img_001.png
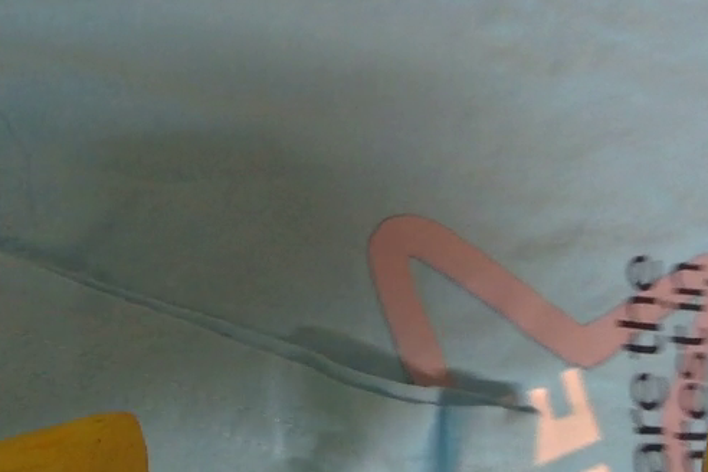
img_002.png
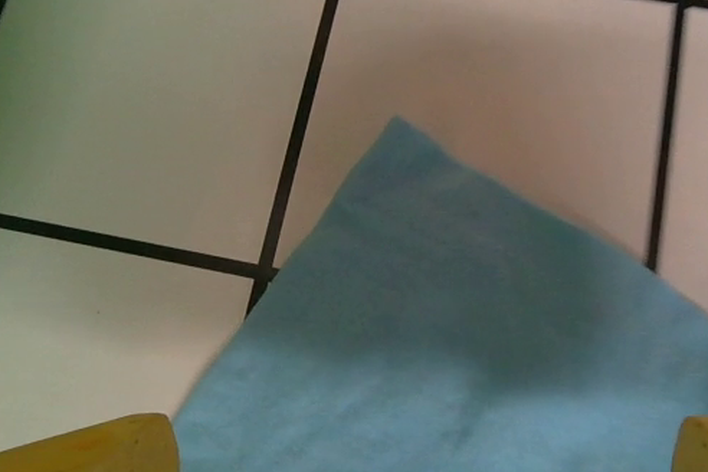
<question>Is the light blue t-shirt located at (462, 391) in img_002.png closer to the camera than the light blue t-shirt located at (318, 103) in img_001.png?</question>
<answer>Yes</answer>
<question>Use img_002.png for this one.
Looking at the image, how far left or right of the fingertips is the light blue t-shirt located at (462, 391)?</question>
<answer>1.0 cm right</answer>
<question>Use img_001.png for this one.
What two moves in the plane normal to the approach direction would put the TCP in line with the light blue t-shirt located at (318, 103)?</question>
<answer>3.2 cm left, 3.1 cm up</answer>
